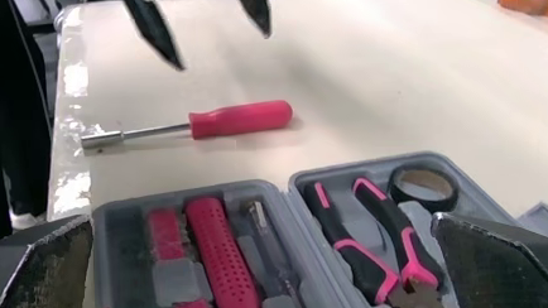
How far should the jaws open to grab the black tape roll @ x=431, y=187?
4.2 cm
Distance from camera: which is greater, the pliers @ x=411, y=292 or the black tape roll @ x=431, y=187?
the black tape roll
